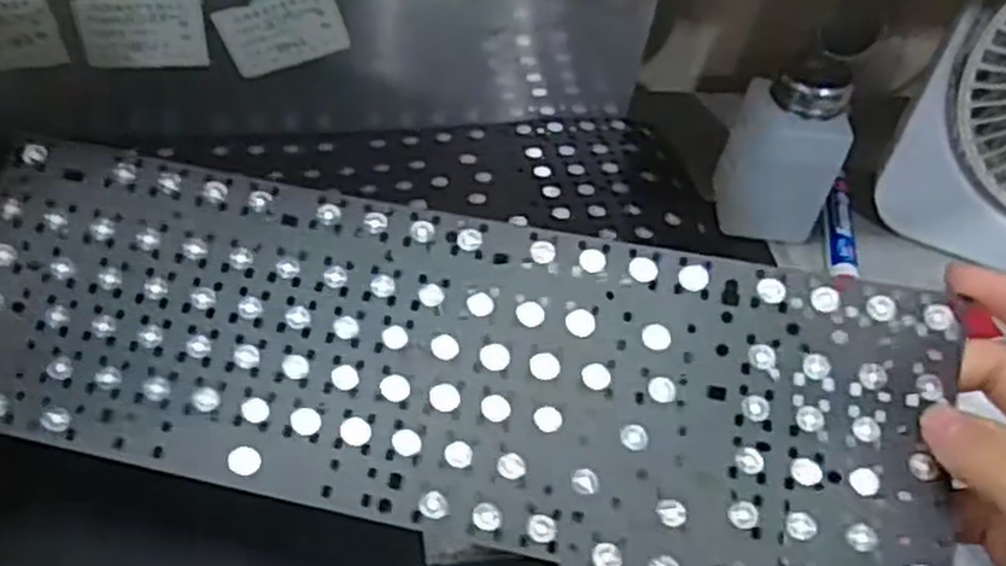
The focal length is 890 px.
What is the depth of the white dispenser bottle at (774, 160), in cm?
50.2
